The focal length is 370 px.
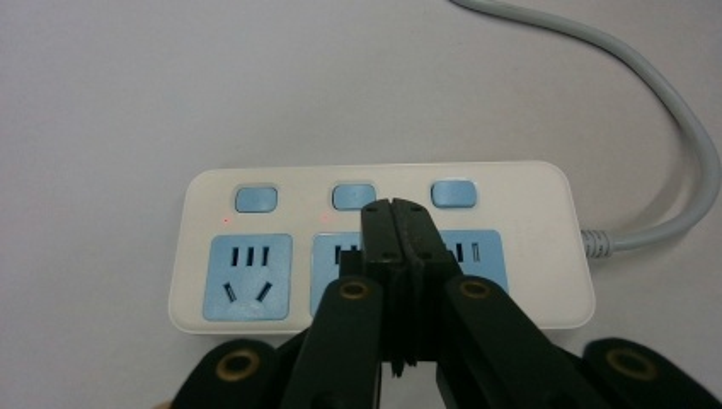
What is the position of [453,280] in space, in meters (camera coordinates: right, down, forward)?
(0.019, 0.016, 0.076)

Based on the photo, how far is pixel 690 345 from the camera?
15.8 cm

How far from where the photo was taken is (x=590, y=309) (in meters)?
0.139

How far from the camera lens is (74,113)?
21.4 cm

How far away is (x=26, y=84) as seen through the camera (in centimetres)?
22.3

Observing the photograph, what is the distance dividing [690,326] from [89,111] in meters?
0.327

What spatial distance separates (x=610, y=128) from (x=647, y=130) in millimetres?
20

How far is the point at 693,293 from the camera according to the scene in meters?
0.166

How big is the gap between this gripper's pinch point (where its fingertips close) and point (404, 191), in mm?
48

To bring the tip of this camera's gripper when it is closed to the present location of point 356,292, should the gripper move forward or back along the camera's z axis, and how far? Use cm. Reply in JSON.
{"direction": "back", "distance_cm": 3.8}

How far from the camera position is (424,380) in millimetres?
156

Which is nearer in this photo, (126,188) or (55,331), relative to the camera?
(55,331)

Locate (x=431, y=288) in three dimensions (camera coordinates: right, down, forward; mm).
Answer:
(16, 18, 79)

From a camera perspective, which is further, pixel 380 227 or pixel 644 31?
pixel 644 31

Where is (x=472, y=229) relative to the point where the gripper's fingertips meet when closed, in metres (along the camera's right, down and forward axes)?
(0.036, 0.004, 0.039)

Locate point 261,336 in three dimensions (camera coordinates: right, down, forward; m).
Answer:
(-0.043, 0.058, 0.162)

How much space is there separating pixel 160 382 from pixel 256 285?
0.220 feet

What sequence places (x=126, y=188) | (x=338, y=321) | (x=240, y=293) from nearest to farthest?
(x=338, y=321) → (x=240, y=293) → (x=126, y=188)

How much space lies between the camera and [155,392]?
6.25 inches

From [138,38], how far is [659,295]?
1.056ft

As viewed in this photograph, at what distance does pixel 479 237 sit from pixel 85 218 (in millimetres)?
195

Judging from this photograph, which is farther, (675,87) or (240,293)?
(675,87)

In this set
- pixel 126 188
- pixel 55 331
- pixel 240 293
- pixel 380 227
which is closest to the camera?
pixel 380 227

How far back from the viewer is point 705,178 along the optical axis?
17.5cm

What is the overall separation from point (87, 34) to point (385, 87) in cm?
19.7

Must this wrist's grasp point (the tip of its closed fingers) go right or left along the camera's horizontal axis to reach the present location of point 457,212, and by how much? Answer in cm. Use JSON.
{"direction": "right", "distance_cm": 3.0}

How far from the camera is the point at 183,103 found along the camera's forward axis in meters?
0.214
